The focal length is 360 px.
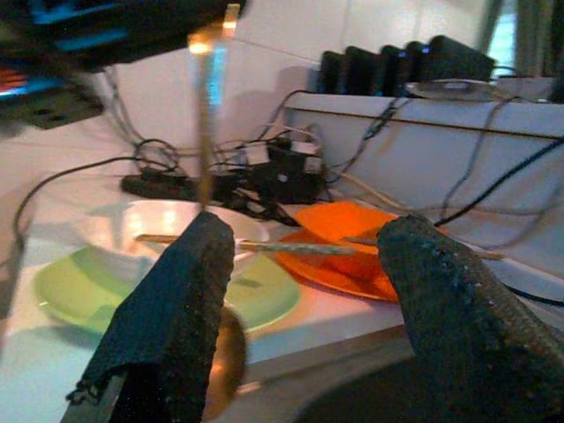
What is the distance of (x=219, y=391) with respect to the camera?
0.163 meters

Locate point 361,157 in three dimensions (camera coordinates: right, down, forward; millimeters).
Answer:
(154, -105, 693)

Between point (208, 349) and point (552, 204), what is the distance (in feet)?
1.583

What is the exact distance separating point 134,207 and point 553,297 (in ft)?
1.581

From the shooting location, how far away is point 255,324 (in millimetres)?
291

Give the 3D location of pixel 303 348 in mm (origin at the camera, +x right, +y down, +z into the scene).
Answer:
(17, 112, 296)

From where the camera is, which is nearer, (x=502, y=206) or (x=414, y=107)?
(x=502, y=206)

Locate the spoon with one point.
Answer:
[207, 115]

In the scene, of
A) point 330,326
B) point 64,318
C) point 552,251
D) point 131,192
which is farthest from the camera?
point 131,192

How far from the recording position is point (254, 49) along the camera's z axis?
814 mm

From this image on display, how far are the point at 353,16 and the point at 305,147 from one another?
0.430 meters

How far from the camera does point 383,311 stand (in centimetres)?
36.9

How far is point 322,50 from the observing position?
0.892 metres

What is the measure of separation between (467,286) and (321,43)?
0.927 m

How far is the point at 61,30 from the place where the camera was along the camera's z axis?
129mm

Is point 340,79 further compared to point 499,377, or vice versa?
point 340,79

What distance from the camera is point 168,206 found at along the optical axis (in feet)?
1.270

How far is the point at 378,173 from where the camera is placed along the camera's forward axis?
652 mm

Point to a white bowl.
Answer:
(168, 221)
